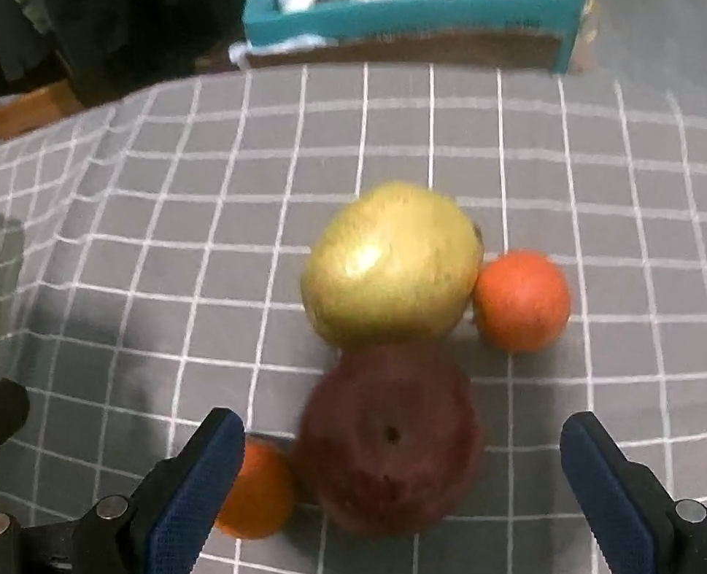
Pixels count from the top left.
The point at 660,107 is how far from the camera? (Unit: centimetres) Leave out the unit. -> 22.2
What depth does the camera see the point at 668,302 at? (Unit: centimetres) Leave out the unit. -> 19.6
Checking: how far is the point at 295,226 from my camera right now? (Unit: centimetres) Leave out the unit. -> 24.6
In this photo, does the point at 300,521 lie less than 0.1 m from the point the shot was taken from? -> No.
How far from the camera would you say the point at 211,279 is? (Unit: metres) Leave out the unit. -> 0.238
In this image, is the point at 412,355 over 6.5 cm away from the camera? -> Yes.
